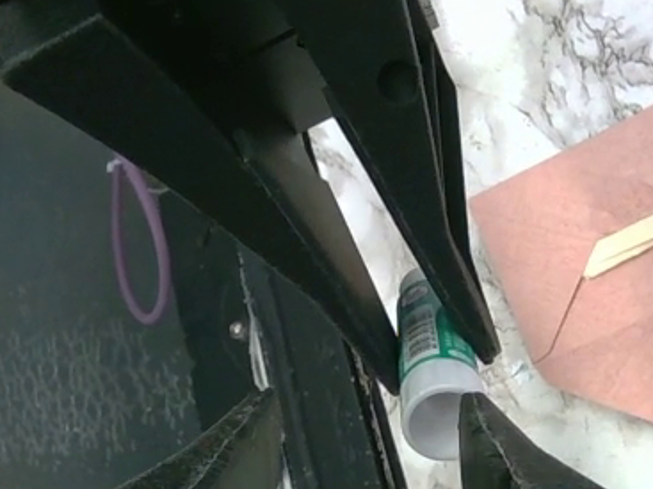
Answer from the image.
What is the true 3D distance from the spot at pixel (347, 80) to the spot at pixel (118, 409)? Use a full sentence. Answer: The 3D distance between the spot at pixel (347, 80) and the spot at pixel (118, 409) comes to 46.3 cm.
Is the spot at pixel (235, 306) or is the spot at pixel (347, 80) the farther one from the camera? Use a full sentence. Answer: Between the spot at pixel (235, 306) and the spot at pixel (347, 80), the one lying at greater depth is the spot at pixel (235, 306).
How far does the camera sit from the spot at pixel (644, 473)? Use a full sentence. Answer: The distance between the lens and the spot at pixel (644, 473) is 33.6 cm.
Tell me the distance from the camera to the spot at pixel (296, 408). Use a full sentence. Answer: In camera coordinates, the spot at pixel (296, 408) has a depth of 45.4 cm.
distance camera the spot at pixel (118, 409)
Use a full sentence. Answer: The spot at pixel (118, 409) is at a depth of 53.6 cm.
What is the Euclidean distance between the spot at pixel (235, 306) and the spot at pixel (644, 473)? Use a full sentence. Answer: The real-world distance between the spot at pixel (235, 306) and the spot at pixel (644, 473) is approximately 29.1 cm.
What's the distance from my viewpoint to the spot at pixel (118, 281)? Use a full sentence. Answer: The spot at pixel (118, 281) appears at a camera distance of 57.0 cm.
How far away from the viewer does the spot at pixel (47, 104) sit? Use a full sentence. Answer: Along the camera's viewing axis, the spot at pixel (47, 104) is 12.1 cm out.
